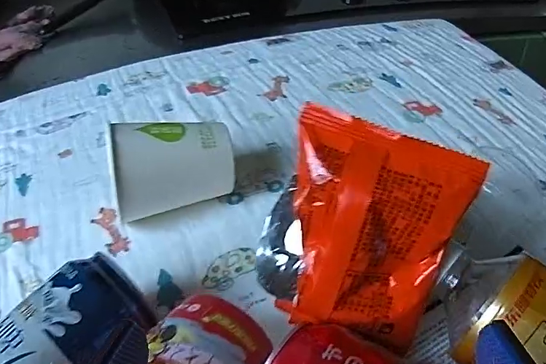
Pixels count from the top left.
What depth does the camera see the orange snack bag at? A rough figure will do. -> 18cm
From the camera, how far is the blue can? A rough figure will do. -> 18cm
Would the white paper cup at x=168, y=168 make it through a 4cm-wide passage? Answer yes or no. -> No
